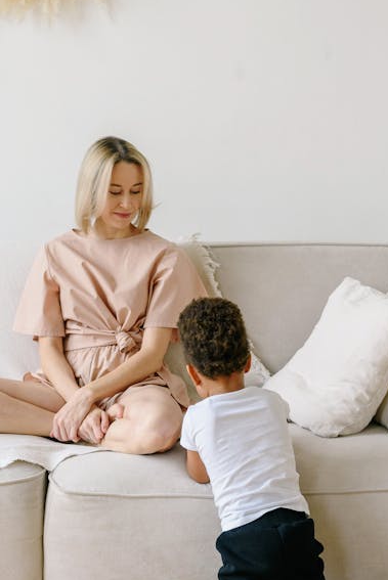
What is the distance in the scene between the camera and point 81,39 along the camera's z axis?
277 centimetres

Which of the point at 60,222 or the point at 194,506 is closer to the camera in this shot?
the point at 194,506

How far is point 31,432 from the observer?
2191 mm

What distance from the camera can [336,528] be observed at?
1976mm

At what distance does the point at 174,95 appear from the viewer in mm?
2800

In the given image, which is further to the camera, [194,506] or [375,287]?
[375,287]

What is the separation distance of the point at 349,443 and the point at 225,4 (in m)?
1.36

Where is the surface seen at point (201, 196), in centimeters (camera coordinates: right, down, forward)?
(2, -27, 284)

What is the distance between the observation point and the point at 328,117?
282 centimetres

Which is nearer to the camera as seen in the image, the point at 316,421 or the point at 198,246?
the point at 316,421

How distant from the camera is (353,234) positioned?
2876mm

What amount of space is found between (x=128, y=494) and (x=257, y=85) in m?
1.35

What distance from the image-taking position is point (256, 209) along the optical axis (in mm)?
2857

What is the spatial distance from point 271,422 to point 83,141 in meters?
1.26

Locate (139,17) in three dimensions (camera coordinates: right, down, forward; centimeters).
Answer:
(-16, -78, 277)

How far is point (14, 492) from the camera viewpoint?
6.46 feet

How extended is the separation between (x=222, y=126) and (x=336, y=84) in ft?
1.15

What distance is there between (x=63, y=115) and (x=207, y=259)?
645 mm

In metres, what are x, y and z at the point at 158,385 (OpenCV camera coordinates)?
(-0.08, 0.22, 2.29)

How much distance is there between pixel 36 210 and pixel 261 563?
1410mm

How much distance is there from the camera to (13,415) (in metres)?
2.17
